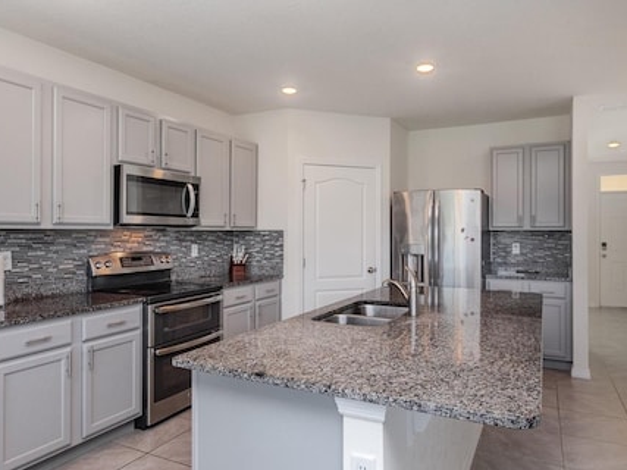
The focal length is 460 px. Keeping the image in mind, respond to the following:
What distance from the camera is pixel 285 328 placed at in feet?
6.57

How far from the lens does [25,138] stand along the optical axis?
2616mm

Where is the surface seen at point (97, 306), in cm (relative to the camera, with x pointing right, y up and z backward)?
(-124, -41, -273)

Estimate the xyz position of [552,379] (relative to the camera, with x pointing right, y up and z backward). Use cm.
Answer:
(209, -126, -396)

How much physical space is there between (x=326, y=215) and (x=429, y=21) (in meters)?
2.31

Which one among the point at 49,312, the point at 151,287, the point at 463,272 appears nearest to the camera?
the point at 49,312

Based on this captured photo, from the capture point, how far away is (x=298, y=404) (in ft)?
4.82

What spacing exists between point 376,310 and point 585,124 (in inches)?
110

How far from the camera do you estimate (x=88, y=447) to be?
281 centimetres

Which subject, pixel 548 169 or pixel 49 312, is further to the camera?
pixel 548 169

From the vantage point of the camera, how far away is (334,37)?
109 inches

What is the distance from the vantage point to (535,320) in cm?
212

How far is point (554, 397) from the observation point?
3548mm

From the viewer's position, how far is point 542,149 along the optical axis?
173 inches

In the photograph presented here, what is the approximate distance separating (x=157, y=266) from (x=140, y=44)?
67.1 inches

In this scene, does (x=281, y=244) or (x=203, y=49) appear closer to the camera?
(x=203, y=49)

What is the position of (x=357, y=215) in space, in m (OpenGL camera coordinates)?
(0.45, 0.20, -4.63)

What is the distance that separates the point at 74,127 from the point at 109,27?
0.64 m

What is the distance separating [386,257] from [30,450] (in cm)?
325

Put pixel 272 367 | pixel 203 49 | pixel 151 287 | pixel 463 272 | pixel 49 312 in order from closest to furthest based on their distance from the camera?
pixel 272 367 < pixel 49 312 < pixel 203 49 < pixel 151 287 < pixel 463 272

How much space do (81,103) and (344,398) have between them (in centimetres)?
257

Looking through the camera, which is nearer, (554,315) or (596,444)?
(596,444)

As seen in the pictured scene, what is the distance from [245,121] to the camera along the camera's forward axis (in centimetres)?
466
